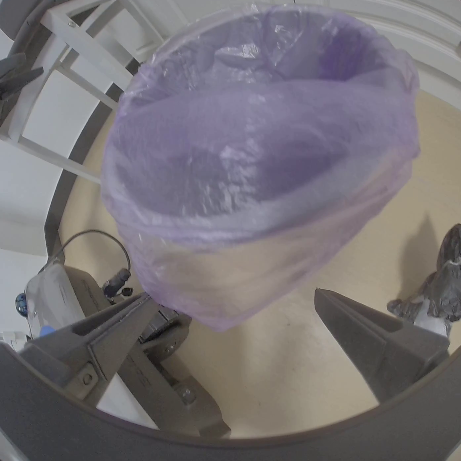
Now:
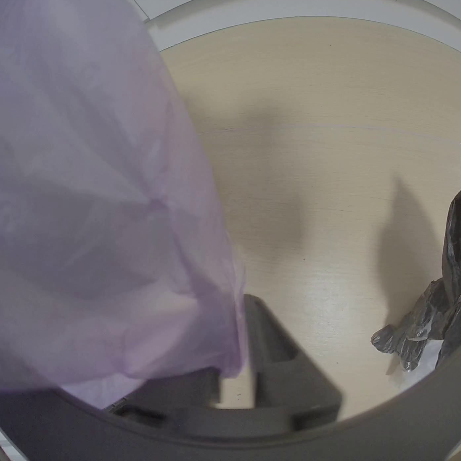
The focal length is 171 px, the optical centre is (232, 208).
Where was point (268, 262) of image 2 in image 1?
[344, 233]
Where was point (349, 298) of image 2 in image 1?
[381, 270]
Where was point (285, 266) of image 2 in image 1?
[353, 238]
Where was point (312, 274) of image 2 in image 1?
[366, 248]
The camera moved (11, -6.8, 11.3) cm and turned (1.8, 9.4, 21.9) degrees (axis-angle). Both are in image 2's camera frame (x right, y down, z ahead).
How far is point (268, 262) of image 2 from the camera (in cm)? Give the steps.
Same point in image 1: (344, 233)
Lens distortion: too large to triangulate
Depth ~ 16.2 cm
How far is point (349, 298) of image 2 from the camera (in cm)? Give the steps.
Same point in image 1: (381, 270)
Lens distortion: too large to triangulate
Depth ~ 13.0 cm
